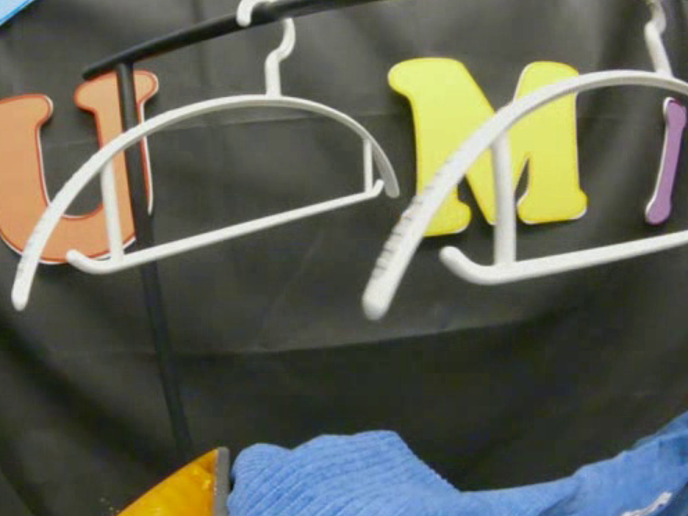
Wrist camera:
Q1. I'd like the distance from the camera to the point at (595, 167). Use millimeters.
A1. 653

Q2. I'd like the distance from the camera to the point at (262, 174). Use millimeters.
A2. 568

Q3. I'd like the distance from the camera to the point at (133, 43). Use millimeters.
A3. 492

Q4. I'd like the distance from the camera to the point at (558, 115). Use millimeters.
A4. 617

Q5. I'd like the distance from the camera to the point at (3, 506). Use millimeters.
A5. 491

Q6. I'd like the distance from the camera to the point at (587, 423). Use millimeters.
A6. 772

